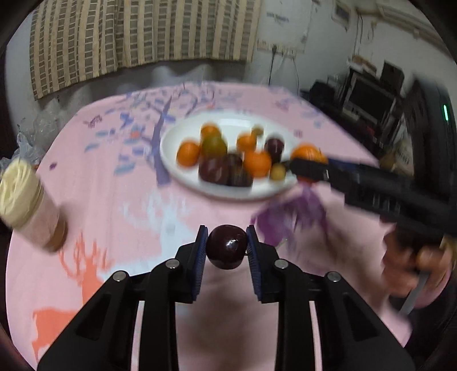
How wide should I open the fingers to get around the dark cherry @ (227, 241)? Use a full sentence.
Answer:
The dark cherry @ (227, 241) measures 2.5 centimeters across.
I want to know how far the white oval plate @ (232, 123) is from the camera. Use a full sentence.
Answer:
The depth of the white oval plate @ (232, 123) is 38.3 centimeters.
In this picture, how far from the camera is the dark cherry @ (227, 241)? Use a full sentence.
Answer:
The range from the camera to the dark cherry @ (227, 241) is 10.3 centimeters.
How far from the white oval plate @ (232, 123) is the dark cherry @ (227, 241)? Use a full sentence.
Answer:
The real-world distance between the dark cherry @ (227, 241) and the white oval plate @ (232, 123) is approximately 33.4 centimeters.
